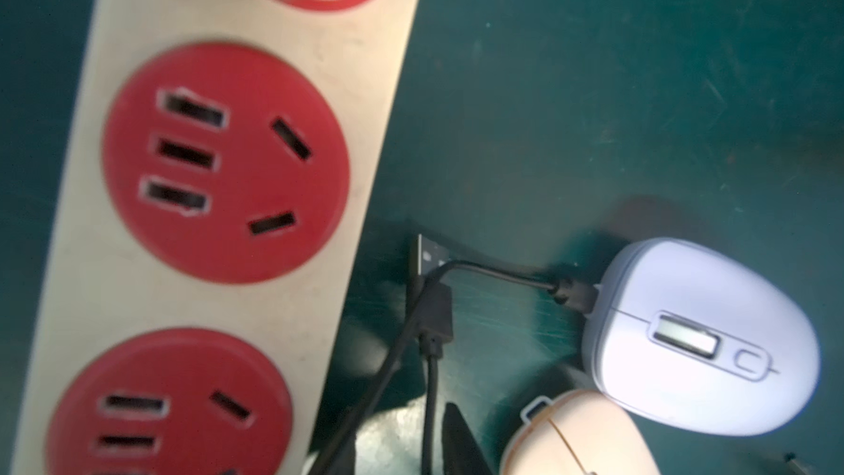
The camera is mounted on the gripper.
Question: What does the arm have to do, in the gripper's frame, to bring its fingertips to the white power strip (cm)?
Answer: Left by 3.6 cm / up by 9.6 cm / back by 0.3 cm.

